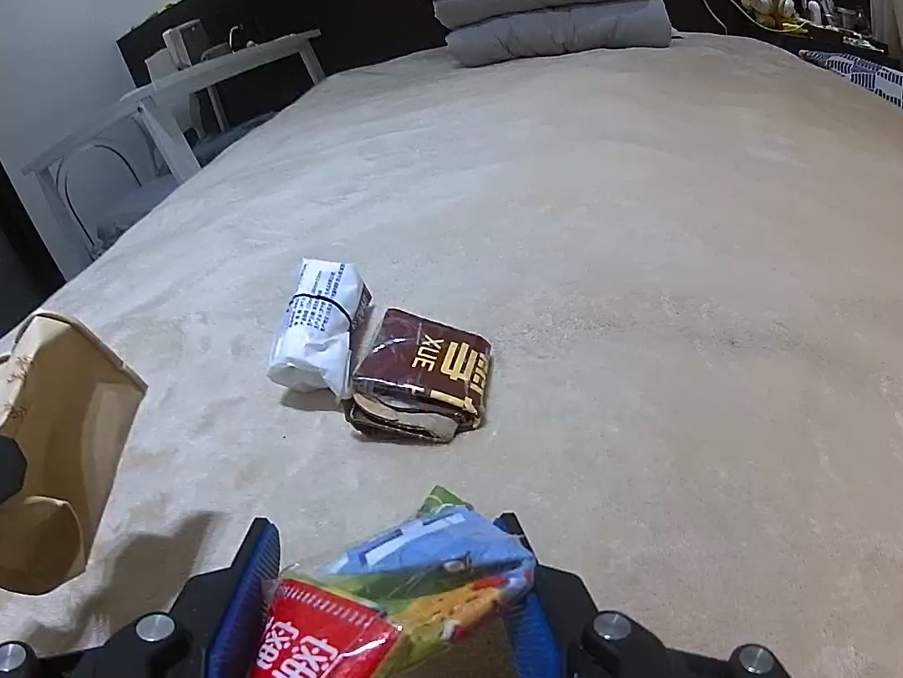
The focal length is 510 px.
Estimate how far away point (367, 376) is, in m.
0.222
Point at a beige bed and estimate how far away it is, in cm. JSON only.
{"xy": [720, 352], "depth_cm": 19.9}
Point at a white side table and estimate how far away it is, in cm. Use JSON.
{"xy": [167, 137], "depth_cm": 99.8}
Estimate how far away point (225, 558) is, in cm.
20.5
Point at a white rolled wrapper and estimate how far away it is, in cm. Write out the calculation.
Location: (319, 335)
Edge pixels: (284, 317), (354, 336)
Size in pixels = sqrt((354 - 284)^2 + (336 - 317)^2) = 73 px
Actual size ≈ 3.7 cm
Depth = focal length * actual size / size in pixels = 510 * 3.7 / 73 = 25.8 cm
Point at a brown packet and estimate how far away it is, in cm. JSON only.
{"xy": [428, 385], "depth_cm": 21.4}
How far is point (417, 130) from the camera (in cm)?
61.5
